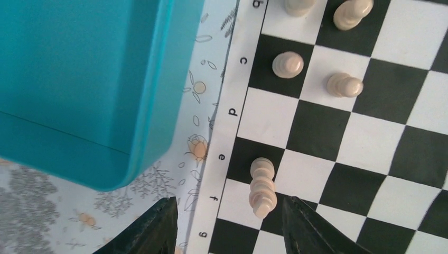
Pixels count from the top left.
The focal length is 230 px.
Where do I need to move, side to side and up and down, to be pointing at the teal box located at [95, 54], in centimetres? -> Left by 10.4cm, up by 4.8cm
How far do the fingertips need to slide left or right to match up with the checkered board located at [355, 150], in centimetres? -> Right by 9.1cm
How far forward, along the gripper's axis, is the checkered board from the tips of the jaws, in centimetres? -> 7.0cm
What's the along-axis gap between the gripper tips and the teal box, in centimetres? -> 11.0cm
